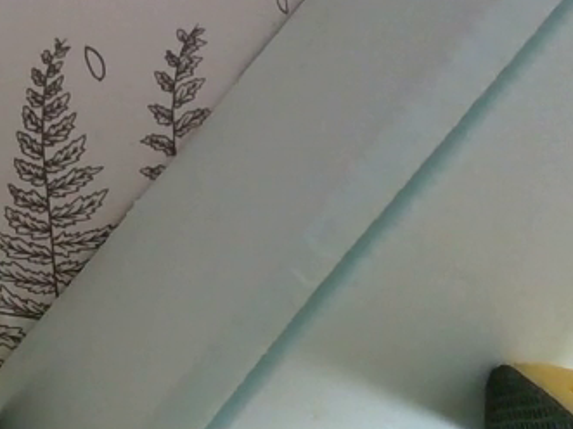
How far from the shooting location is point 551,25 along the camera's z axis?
0.074m

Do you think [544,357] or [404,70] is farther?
[544,357]

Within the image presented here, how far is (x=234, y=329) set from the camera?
72 millimetres

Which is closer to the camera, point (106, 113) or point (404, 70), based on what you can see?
point (404, 70)

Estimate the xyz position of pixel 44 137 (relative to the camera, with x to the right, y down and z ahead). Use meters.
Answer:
(-0.035, -0.011, 0.094)

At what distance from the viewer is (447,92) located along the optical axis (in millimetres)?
72

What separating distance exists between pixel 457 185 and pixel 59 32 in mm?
56

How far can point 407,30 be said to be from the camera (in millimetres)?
79

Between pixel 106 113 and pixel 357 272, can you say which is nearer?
pixel 357 272

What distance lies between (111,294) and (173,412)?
0.025 metres

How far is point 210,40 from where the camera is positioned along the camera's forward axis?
9.9 cm

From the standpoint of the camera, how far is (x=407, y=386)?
8.7 cm

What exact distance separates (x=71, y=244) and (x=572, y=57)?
0.241ft

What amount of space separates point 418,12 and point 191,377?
0.160 ft

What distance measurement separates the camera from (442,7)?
0.251 ft

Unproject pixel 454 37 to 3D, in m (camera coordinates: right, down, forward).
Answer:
(0.018, -0.019, 0.073)

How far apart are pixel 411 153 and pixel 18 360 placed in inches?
2.64

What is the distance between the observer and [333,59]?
8.6 centimetres

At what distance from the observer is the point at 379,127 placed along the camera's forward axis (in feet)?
0.240

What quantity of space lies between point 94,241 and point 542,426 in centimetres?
6.6

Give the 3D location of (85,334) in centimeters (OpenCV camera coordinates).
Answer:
(-2.7, 1.6, 9.1)
